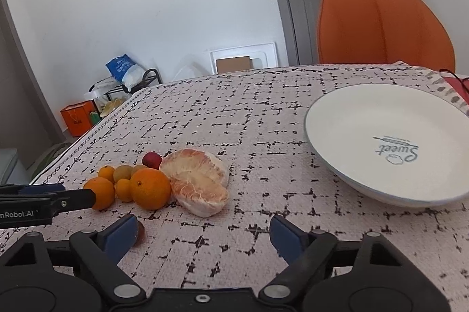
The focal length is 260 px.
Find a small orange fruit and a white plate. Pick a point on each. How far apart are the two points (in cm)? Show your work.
Small orange fruit: at (150, 186), depth ~ 23.5 cm
White plate: at (397, 143), depth ~ 21.6 cm
Difference across the image ~ 26.2 cm
Depth difference = 23.5 - 21.6 = 1.9 cm
Straight-line distance = sqrt(difference across the image**2 + depth difference**2) = sqrt(26.2**2 + 1.9**2) = 26.3 cm
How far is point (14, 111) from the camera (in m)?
2.063
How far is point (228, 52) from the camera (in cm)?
166.6
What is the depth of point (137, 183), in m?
0.236
